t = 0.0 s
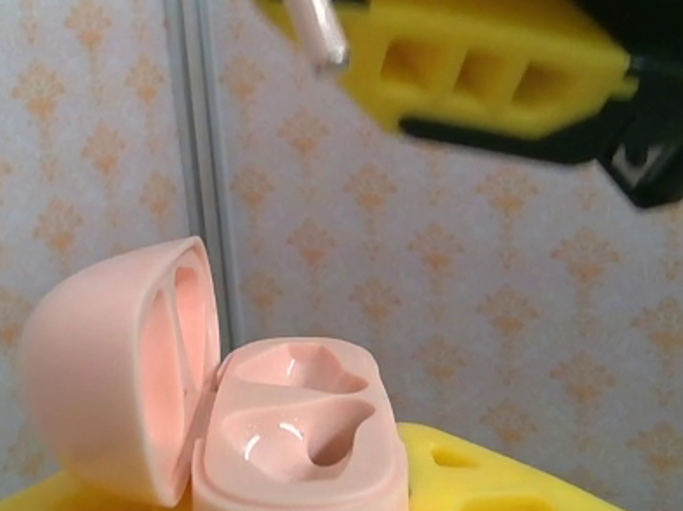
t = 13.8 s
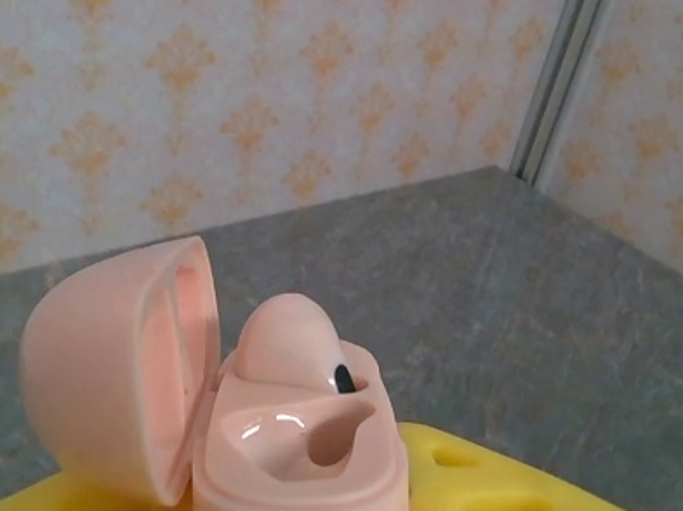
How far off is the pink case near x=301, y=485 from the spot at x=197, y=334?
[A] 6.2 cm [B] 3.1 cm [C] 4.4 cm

[B] 3.1 cm

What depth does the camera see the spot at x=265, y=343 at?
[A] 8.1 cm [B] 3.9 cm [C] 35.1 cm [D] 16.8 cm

[A] 8.1 cm

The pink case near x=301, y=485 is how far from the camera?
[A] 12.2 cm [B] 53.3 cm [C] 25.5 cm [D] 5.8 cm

[D] 5.8 cm

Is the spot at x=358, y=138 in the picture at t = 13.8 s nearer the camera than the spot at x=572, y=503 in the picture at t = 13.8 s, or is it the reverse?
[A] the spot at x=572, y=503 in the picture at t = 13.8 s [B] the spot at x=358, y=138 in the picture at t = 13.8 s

[A] the spot at x=572, y=503 in the picture at t = 13.8 s

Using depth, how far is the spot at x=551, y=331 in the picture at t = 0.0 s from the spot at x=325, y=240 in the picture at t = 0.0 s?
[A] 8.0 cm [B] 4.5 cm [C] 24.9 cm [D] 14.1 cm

[C] 24.9 cm

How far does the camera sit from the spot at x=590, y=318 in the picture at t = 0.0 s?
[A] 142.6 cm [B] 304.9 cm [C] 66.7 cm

[C] 66.7 cm

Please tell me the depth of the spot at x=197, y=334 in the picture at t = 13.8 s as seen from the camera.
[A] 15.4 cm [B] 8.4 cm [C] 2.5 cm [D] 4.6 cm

[B] 8.4 cm

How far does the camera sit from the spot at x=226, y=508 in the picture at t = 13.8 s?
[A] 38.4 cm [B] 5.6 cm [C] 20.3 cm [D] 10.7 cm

[B] 5.6 cm

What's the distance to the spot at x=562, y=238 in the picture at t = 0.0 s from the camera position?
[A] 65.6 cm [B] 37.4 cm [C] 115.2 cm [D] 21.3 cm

[A] 65.6 cm

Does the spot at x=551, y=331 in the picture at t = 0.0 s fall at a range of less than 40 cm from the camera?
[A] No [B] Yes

[A] No

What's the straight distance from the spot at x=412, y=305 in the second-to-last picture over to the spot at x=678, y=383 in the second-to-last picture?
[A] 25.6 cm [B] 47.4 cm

[A] 25.6 cm

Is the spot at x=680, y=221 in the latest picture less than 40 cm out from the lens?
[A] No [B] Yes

[A] No

